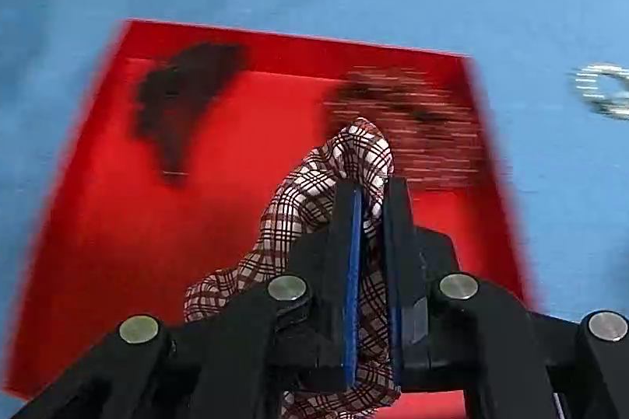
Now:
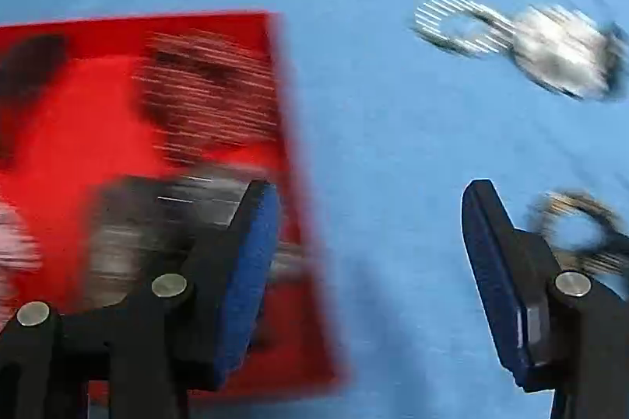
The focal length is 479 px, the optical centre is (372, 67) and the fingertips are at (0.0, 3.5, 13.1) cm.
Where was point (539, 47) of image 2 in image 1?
out of view
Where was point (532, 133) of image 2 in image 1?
out of view
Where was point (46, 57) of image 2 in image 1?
[223, 67]
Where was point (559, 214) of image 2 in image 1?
out of view
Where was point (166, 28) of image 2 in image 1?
[366, 58]
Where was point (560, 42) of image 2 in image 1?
out of view
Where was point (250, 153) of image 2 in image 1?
[454, 201]
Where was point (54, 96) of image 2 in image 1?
[232, 111]
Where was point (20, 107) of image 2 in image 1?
[192, 119]
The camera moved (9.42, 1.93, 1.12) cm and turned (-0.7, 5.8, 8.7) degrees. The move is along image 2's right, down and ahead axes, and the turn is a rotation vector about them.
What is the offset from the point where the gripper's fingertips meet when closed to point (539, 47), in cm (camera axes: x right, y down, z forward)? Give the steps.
In image 1: out of view, so can't triangulate
Estimated depth ≈ 34.4 cm
Right of the camera ≈ 12.5 cm
Down from the camera ≈ -1.6 cm
From the fingertips = (right, down, depth) − fingertips = (12.5, -1.6, 34.4) − (0.0, 3.5, 13.1) = (12.5, -5.1, 21.3) cm
Between the fingers? no
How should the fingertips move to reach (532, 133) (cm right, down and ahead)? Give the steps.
In image 1: out of view, so can't triangulate
Estimated depth ≈ 31.0 cm
Right of the camera ≈ 10.9 cm
Down from the camera ≈ 4.5 cm
From the fingertips = (right, down, depth) − fingertips = (10.9, 4.5, 31.0) − (0.0, 3.5, 13.1) = (10.9, 1.0, 17.9) cm
Between the fingers? no
